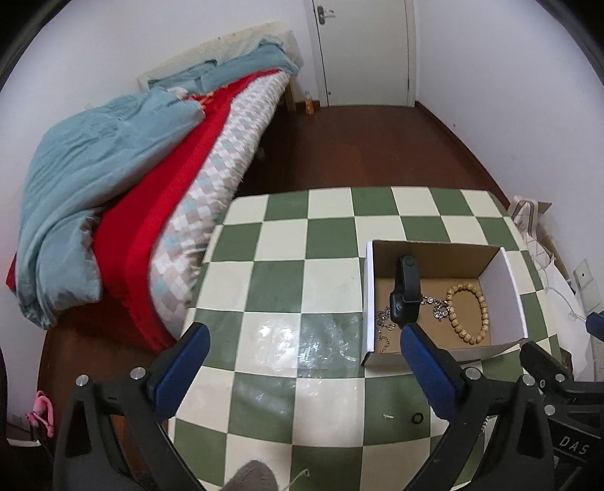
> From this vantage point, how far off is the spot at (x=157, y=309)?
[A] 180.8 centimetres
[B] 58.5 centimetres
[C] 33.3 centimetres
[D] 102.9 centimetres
C
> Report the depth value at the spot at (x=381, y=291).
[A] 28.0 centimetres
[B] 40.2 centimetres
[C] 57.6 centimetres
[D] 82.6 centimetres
A
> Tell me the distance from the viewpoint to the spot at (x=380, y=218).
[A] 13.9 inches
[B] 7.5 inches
A
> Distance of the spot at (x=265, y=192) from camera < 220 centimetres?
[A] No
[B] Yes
B
